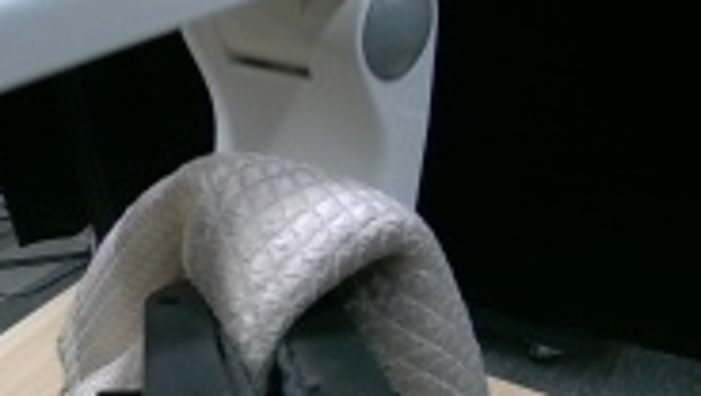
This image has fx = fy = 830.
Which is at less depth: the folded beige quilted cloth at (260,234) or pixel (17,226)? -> Pretty sure it's the folded beige quilted cloth at (260,234).
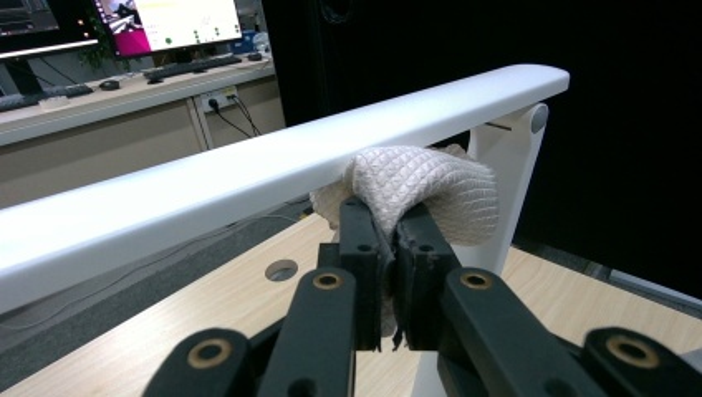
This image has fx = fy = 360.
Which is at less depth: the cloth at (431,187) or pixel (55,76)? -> Pretty sure it's the cloth at (431,187).
